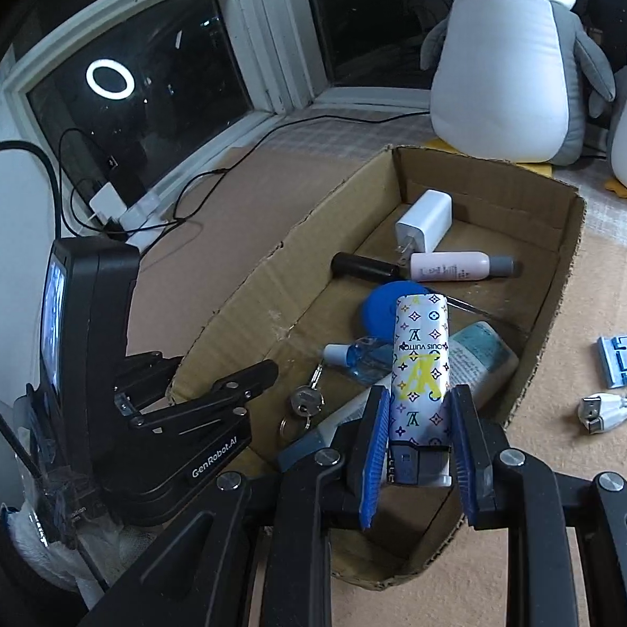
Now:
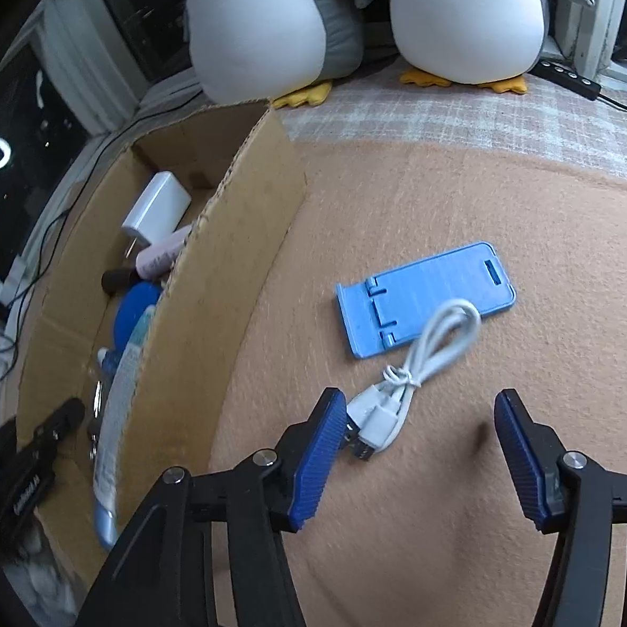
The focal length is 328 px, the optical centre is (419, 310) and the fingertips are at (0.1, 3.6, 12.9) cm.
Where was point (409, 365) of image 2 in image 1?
out of view
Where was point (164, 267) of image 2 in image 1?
[448, 277]
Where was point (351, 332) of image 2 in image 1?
[610, 369]
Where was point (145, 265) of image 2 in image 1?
[424, 269]
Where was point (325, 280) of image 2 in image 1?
[583, 331]
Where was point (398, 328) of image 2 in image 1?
out of view
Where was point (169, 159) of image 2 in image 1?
[430, 179]
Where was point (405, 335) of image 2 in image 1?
out of view
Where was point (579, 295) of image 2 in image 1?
out of view
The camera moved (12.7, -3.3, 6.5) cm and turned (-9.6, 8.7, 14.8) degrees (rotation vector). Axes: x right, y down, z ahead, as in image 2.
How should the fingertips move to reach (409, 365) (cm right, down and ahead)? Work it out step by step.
In image 1: out of view, so can't triangulate
Depth by eye ≈ 13.4 cm
Right of the camera = (x − centre x) × depth / focal length = (409 − 419) × 13.4 / 328 = -0.4 cm
Down from the camera = (y − centre y) × depth / focal length = (365 − 310) × 13.4 / 328 = 2.2 cm
From the fingertips = (right, down, depth) − fingertips = (-0.4, 2.2, 13.4) − (0.1, 3.6, 12.9) = (-0.5, -1.4, 0.5) cm
Between the fingers? maybe
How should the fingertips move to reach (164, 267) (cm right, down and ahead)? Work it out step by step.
In image 1: (448, 277)
Lens distortion: too large to triangulate
Depth by eye ≈ 15.4 cm
Right of the camera ≈ -15.5 cm
Down from the camera ≈ -2.6 cm
From the fingertips = (right, down, depth) − fingertips = (-15.5, -2.6, 15.4) − (0.1, 3.6, 12.9) = (-15.6, -6.2, 2.5) cm
Between the fingers? no
